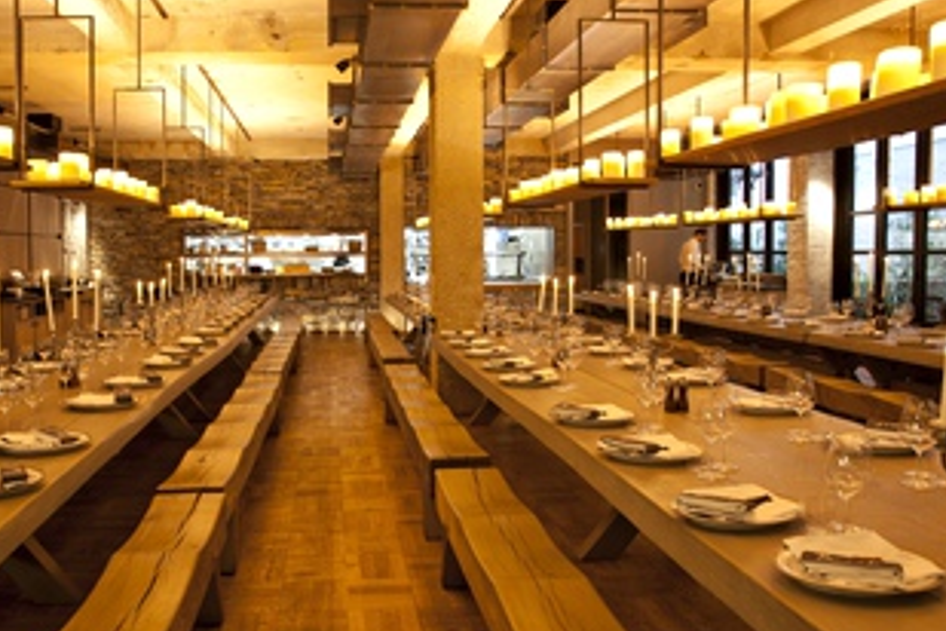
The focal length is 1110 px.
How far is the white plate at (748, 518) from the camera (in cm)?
268.0
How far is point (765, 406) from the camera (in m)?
4.438
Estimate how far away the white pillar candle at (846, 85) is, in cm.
538.3
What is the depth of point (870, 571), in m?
2.162
